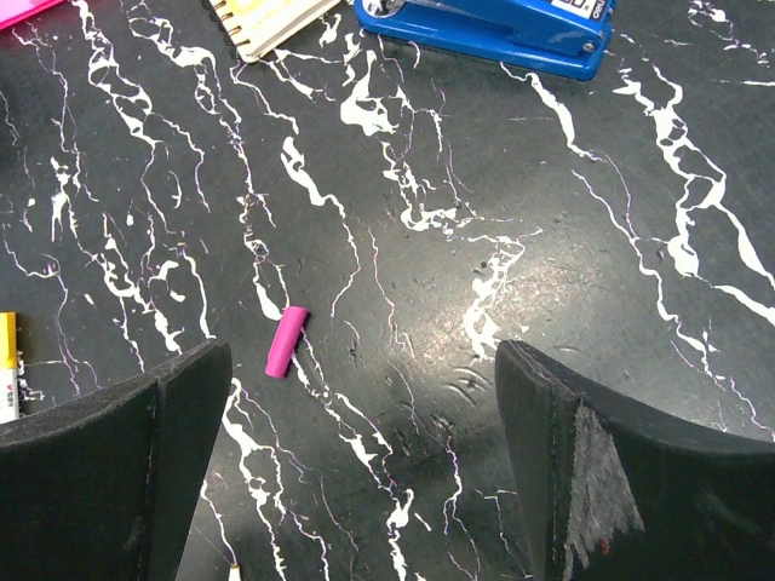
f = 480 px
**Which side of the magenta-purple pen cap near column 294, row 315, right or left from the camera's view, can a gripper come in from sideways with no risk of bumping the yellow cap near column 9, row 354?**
right

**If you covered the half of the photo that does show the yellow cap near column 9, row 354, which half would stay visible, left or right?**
right

